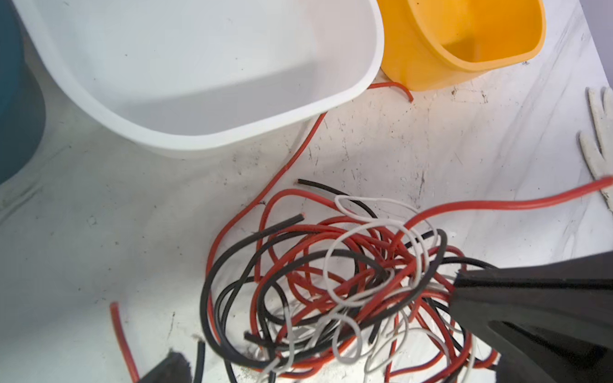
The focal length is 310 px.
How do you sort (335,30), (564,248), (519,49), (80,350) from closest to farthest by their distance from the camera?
(80,350) < (335,30) < (519,49) < (564,248)

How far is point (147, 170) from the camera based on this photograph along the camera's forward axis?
0.192 metres

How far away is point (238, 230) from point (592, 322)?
0.178 meters

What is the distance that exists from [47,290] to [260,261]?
4.06 inches

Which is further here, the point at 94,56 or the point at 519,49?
the point at 519,49

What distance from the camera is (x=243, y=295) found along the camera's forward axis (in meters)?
0.198

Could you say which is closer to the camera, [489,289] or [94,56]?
[489,289]

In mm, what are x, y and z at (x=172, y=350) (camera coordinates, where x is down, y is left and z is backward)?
(83, 73, -181)

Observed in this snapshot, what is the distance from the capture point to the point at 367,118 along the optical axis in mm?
249

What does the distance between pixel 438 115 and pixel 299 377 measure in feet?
0.765

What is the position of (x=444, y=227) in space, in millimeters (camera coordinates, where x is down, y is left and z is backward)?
(30, -124, -259)

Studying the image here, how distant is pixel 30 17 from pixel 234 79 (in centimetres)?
10.3

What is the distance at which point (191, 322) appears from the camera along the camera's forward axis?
7.35 inches

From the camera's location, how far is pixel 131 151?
0.191 metres

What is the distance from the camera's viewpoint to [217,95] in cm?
20.9

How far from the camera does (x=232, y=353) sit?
0.182m

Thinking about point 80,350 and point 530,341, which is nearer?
point 530,341

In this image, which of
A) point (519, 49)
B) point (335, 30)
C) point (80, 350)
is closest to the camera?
point (80, 350)

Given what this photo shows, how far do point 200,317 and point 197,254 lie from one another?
0.110 ft

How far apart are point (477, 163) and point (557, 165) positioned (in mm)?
139

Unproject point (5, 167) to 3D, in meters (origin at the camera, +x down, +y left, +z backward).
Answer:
(-0.009, 0.129, -0.153)

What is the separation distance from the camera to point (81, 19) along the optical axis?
0.189 meters

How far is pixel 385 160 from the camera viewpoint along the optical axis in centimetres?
24.9
